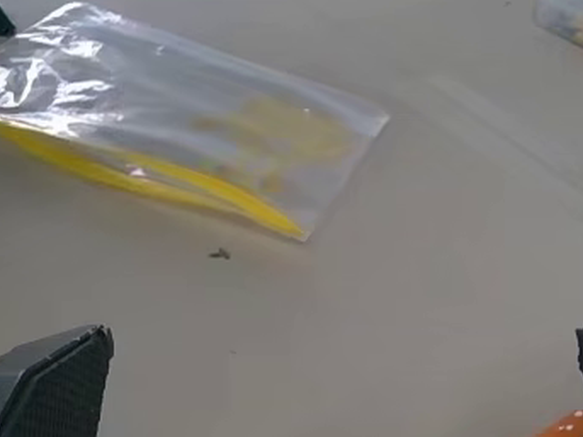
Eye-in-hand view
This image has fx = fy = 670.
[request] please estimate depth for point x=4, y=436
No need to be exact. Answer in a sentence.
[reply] The estimated depth of point x=4, y=436 from the camera is 6 centimeters.
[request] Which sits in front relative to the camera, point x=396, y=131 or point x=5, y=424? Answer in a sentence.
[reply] Between point x=5, y=424 and point x=396, y=131, the nearer to the camera turns out to be point x=5, y=424.
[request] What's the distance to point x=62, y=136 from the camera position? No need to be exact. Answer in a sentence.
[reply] As far as I can tell, point x=62, y=136 is 33 centimeters from the camera.
